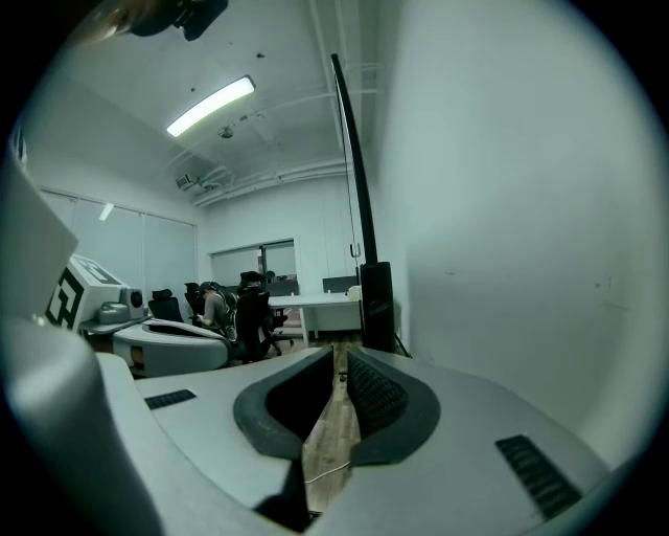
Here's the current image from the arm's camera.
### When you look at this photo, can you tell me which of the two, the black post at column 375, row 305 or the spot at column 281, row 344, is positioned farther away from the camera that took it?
the spot at column 281, row 344

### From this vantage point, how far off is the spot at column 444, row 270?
0.90 m

